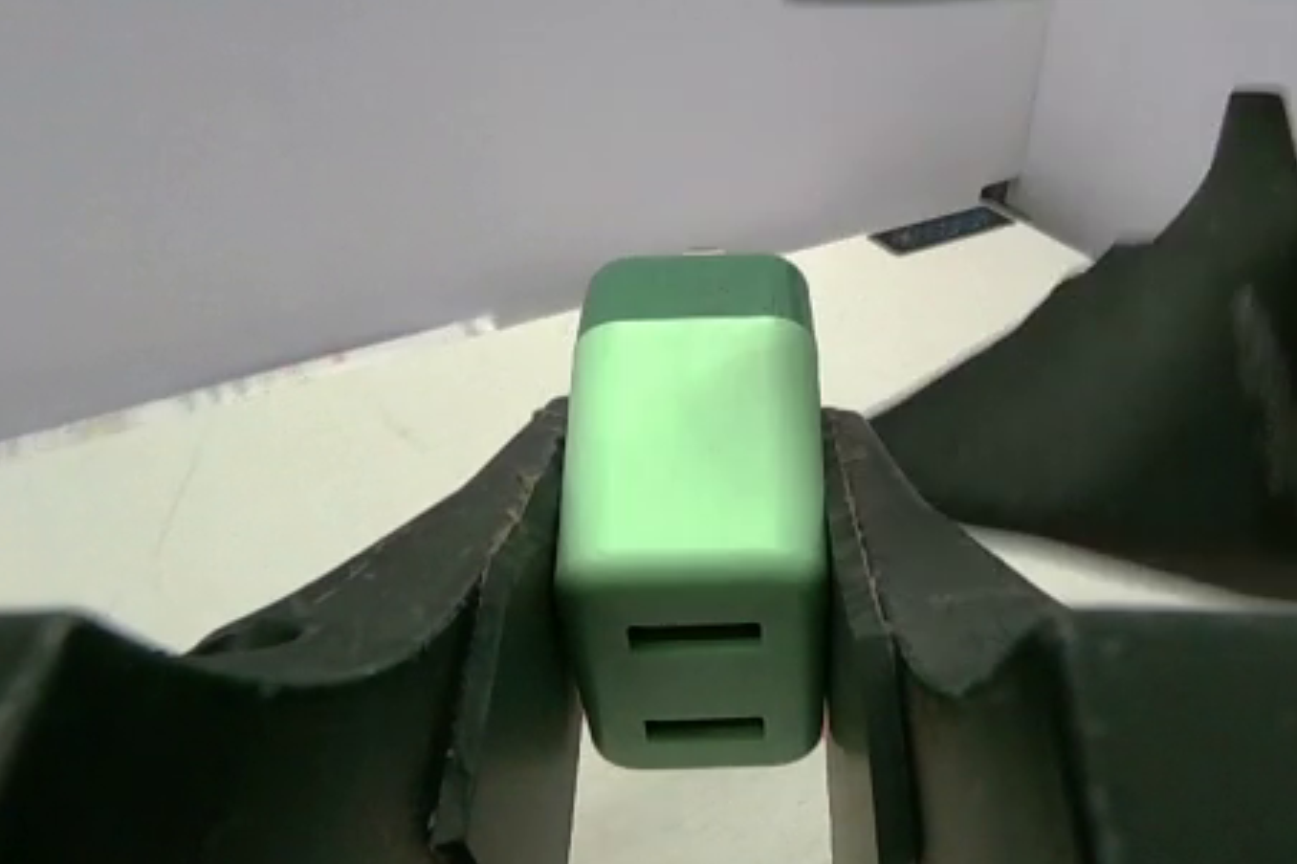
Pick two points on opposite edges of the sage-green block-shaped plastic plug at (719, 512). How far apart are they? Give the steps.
Physical size: about 2.4 cm
Edge pixels: (560, 512), (822, 512)
Size in the image = 822 - 560 = 262 px
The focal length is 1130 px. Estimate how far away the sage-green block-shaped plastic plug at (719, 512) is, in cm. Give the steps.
Depth = focal length * physical size / size in the image = 1130 * 2.4 / 262 = 10.4 cm
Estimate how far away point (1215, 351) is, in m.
0.172
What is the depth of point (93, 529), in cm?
47.7
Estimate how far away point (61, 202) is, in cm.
50.3
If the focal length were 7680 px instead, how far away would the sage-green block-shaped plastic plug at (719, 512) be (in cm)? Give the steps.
Depth = focal length * physical size / size in the image = 7680 * 2.4 / 262 = 70.4 cm
